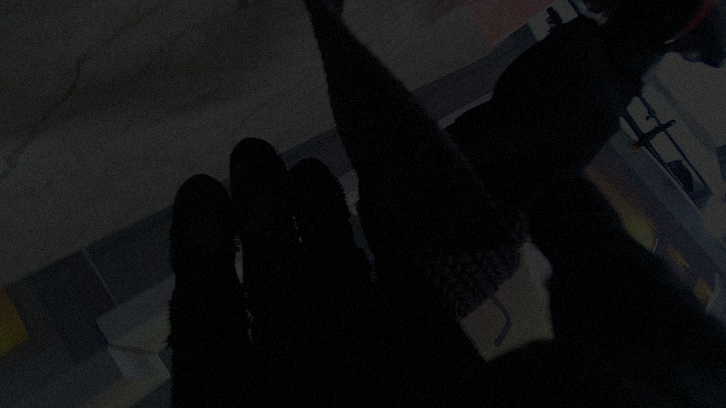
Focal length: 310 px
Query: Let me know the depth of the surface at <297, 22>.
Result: ~24.9 cm.
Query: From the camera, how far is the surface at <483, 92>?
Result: ~78.9 cm.
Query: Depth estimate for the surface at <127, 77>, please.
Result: ~19.4 cm.
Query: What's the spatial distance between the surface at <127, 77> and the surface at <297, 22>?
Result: ~12.9 cm.
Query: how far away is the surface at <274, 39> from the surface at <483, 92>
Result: ~67.6 cm.
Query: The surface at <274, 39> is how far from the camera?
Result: ~25.0 cm.
